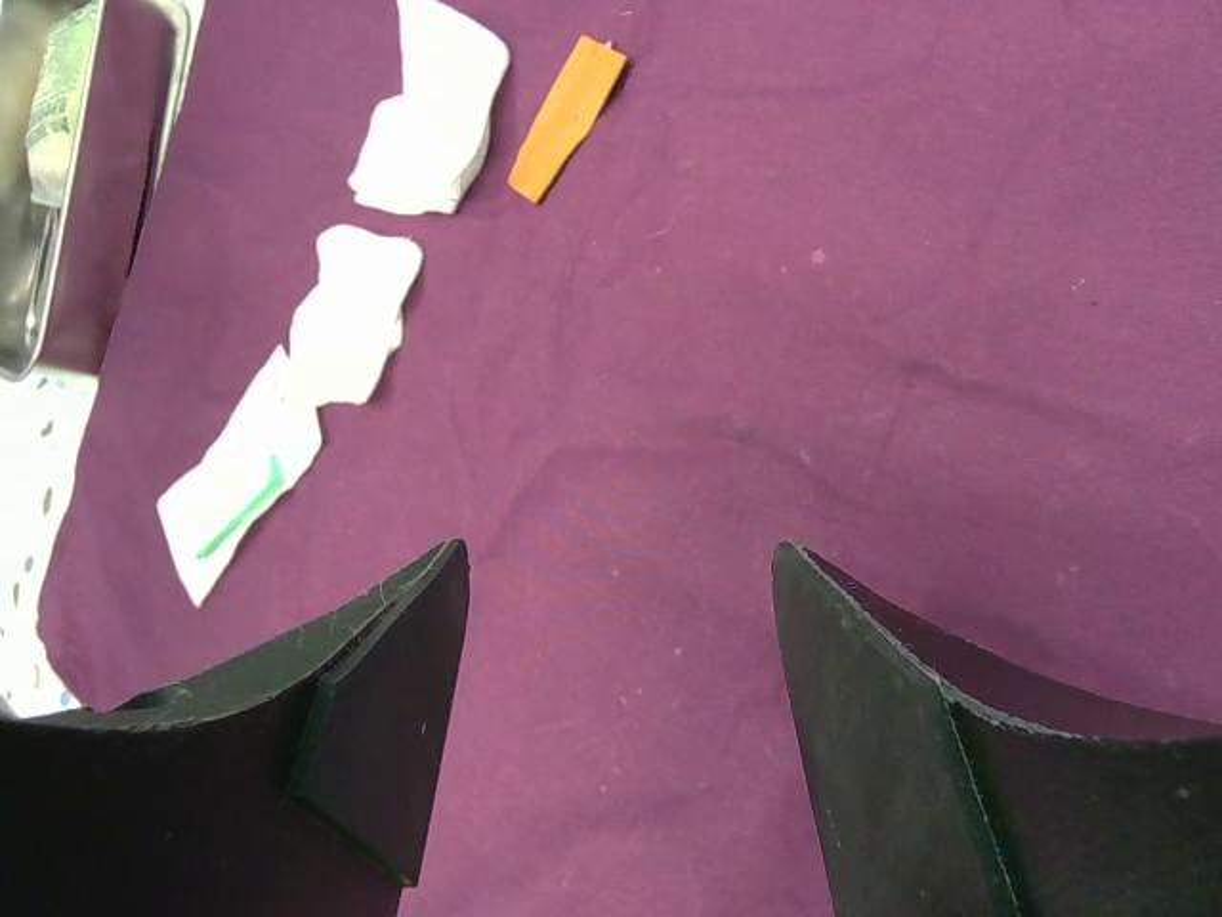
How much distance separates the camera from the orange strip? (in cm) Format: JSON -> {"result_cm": 26}
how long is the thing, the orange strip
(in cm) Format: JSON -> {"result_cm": 6}
